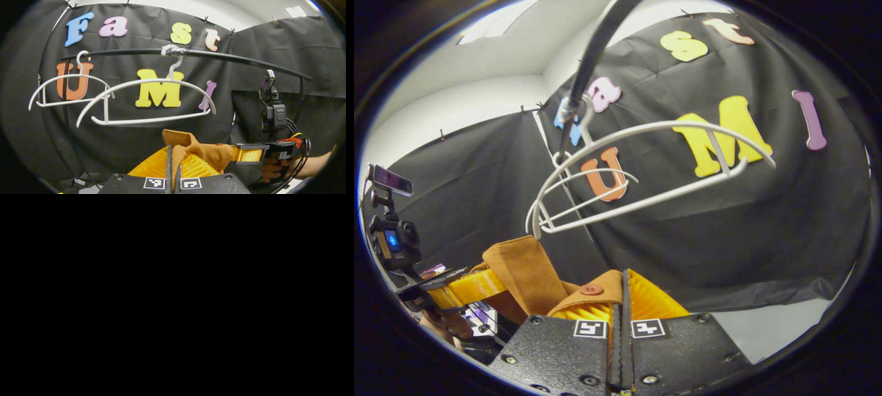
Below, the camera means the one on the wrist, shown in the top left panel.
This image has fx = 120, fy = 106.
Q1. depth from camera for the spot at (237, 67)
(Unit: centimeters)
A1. 86.7 cm.

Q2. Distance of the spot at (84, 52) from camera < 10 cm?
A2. nope

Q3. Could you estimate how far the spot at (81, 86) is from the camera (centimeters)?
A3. Around 59.5 cm.

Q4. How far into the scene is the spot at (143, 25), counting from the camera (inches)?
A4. Approximately 28.1 in.

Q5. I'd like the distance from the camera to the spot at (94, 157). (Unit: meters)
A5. Around 0.680 m.

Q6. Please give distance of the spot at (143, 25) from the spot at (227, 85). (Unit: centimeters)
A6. roughly 83.9 cm

